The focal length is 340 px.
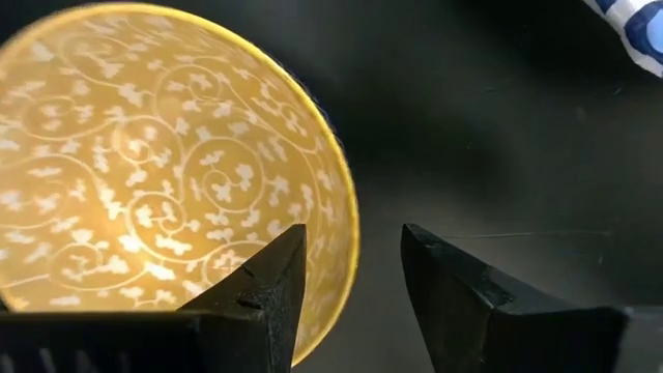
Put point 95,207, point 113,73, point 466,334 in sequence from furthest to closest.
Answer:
point 95,207 → point 113,73 → point 466,334

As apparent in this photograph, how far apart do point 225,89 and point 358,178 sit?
6.6cm

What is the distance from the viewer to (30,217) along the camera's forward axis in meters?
0.12

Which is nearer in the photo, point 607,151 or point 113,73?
point 113,73

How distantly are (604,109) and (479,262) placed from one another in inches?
4.08

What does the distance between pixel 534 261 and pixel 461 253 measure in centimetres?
9.1

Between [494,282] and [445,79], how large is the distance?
93mm

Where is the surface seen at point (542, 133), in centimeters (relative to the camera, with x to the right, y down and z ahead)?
(8.7, -2.1, 13.7)

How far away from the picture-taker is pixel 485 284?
67 mm

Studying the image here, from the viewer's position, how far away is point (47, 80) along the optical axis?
0.330 ft

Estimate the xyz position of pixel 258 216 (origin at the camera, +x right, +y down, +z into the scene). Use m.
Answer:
(-0.031, 0.013, 0.146)

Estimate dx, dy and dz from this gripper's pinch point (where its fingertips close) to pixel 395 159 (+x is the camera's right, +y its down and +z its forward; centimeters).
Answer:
(1.8, -3.0, 3.7)

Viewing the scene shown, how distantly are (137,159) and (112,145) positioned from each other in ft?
0.03

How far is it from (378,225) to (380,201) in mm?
11

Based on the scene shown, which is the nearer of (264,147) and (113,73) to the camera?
(113,73)

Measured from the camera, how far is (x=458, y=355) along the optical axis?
7.1 cm

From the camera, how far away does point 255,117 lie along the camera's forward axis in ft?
0.43

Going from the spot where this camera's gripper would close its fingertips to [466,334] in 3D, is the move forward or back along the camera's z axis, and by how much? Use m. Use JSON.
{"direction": "back", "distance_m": 0.041}

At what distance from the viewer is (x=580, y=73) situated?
5.07 inches

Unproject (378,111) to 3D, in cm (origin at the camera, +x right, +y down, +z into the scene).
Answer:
(2.0, -3.1, 14.1)

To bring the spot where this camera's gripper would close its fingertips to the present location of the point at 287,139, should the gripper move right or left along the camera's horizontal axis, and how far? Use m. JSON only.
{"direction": "left", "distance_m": 0.027}

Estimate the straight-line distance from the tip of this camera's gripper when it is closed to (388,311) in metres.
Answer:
0.07

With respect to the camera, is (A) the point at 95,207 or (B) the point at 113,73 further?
(A) the point at 95,207

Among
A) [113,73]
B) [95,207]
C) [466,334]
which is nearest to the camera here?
[466,334]

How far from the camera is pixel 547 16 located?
126 millimetres

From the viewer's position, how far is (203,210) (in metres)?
0.15

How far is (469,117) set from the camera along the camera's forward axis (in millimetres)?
138
